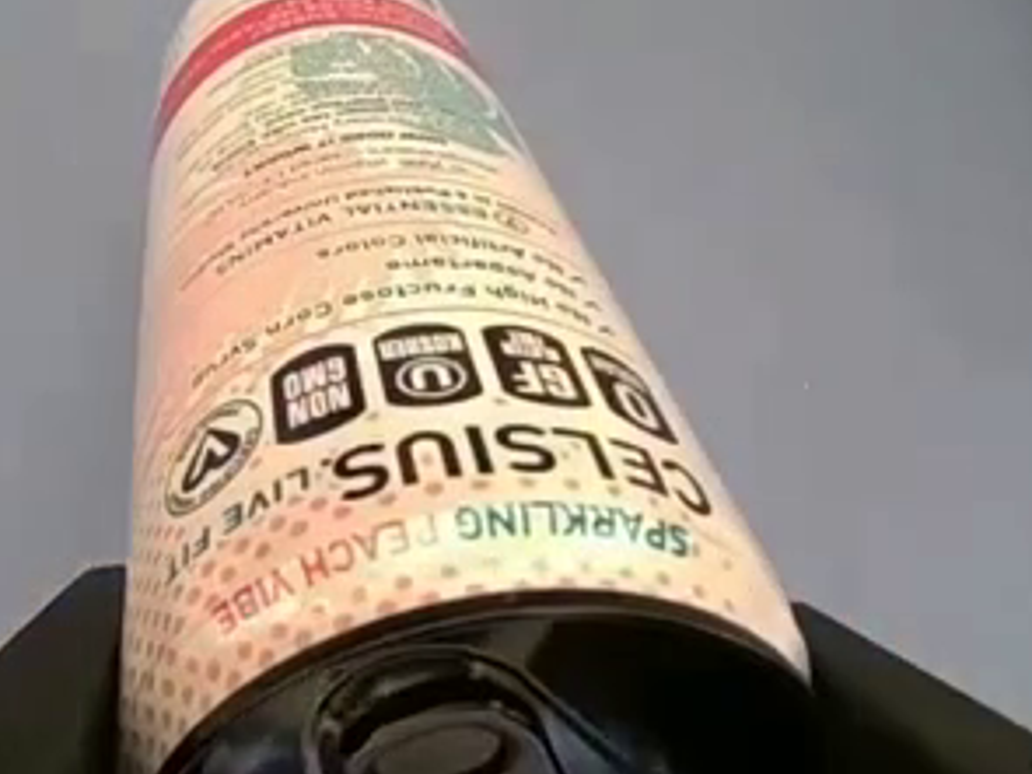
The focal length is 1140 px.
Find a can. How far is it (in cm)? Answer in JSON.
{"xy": [477, 751], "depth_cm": 8.2}
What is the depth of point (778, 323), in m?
0.299
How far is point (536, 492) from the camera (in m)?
0.081
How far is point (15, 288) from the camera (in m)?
0.272
